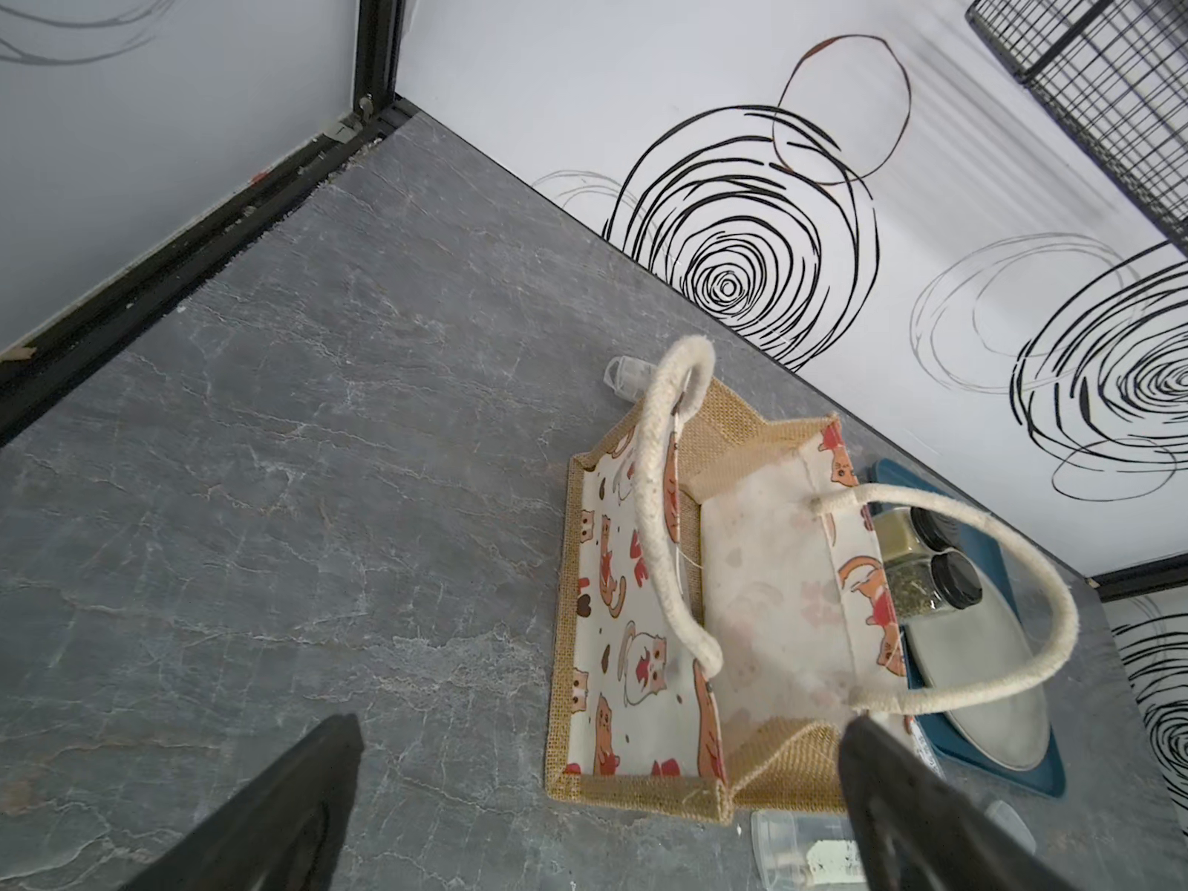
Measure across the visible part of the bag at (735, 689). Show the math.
Actual size ~ 21.5 cm
Endpoints: (658, 812), (866, 484)
Size in the image = sqrt((866 - 658)**2 + (812 - 484)**2) = 388 px
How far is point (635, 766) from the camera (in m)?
0.25
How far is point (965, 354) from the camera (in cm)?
59.8
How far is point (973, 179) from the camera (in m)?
0.48
